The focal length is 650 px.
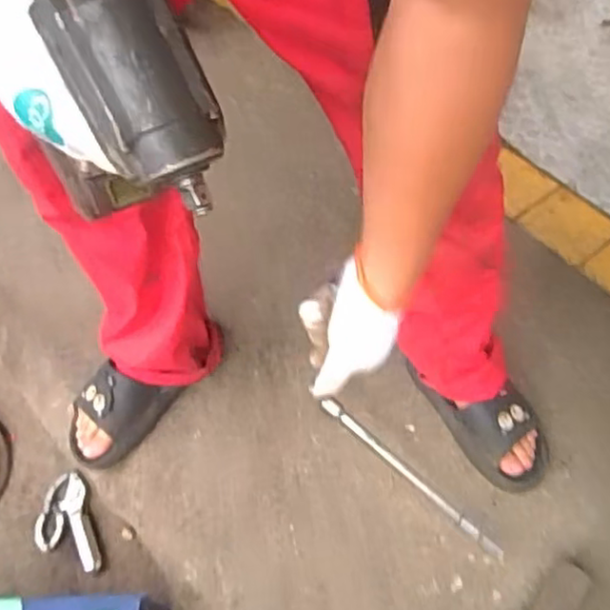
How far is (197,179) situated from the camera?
0.413m

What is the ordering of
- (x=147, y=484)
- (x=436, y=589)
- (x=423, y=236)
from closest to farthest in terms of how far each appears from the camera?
(x=423, y=236) < (x=436, y=589) < (x=147, y=484)

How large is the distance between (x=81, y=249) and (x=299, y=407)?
1.241 feet

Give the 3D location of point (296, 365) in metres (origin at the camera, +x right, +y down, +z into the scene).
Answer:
(-0.005, 0.101, 1.040)

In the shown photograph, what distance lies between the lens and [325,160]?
4.026 ft

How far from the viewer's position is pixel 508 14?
351 mm

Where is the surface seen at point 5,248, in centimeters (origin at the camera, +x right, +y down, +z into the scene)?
(-51.1, -8.9, 127.9)

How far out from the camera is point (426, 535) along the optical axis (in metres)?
0.840

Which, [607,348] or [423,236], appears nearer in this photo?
[423,236]

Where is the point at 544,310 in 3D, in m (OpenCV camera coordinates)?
(0.418, 0.011, 1.062)

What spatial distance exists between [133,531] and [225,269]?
44.4 cm

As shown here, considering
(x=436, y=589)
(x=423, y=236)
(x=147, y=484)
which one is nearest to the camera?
(x=423, y=236)

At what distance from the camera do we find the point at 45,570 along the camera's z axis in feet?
3.137

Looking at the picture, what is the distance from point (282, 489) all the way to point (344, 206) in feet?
1.763

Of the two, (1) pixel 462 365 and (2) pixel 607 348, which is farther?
(2) pixel 607 348

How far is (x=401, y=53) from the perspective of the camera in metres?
0.391

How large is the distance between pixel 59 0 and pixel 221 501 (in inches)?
27.35

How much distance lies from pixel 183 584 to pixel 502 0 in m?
0.813

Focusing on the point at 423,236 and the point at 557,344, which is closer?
the point at 423,236

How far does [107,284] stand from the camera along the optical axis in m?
0.841

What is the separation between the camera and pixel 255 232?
118.4 cm

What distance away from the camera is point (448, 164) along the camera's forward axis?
16.42 inches

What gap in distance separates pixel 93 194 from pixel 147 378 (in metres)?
0.453
